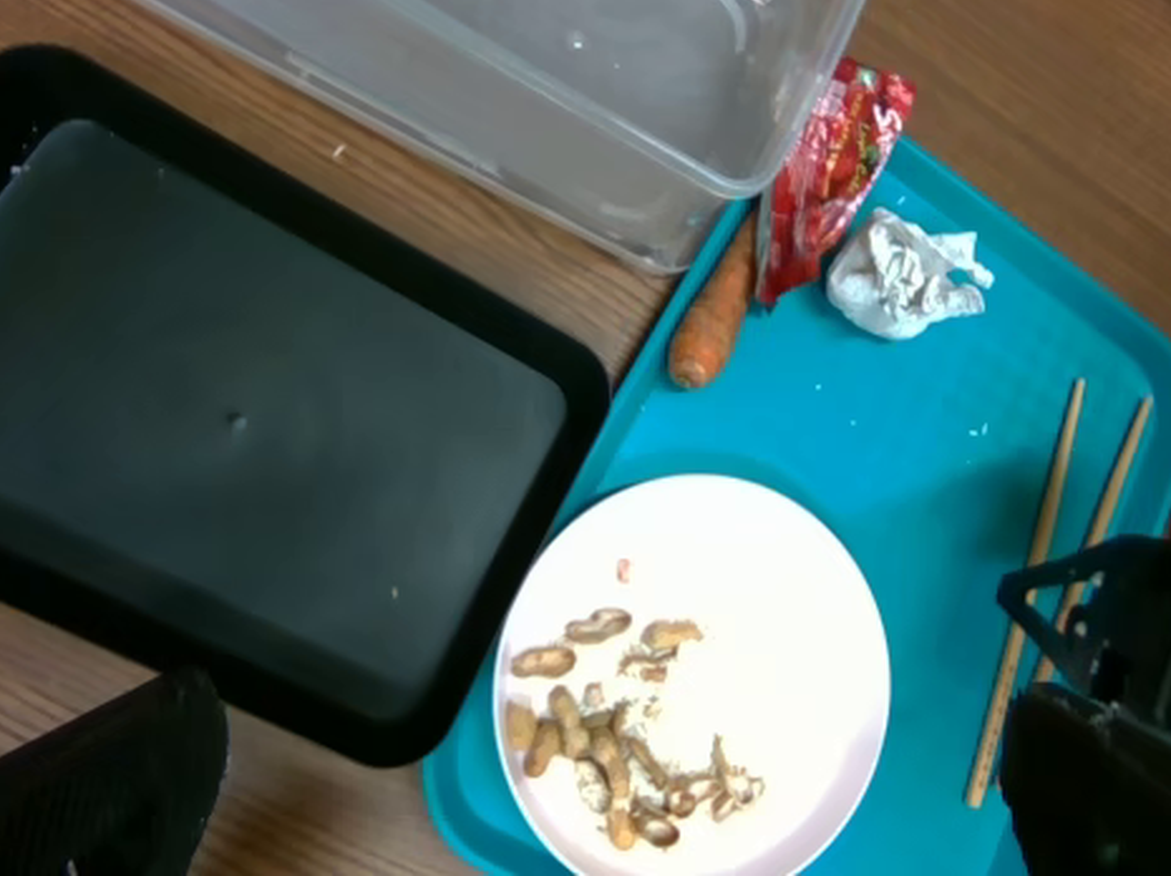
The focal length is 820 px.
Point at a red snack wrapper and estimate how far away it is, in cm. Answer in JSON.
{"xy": [824, 182], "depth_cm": 40.5}
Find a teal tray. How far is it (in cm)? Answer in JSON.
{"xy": [897, 434], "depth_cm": 42.7}
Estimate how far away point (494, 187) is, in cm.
38.5
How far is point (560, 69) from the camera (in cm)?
40.2
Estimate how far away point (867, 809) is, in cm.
39.5
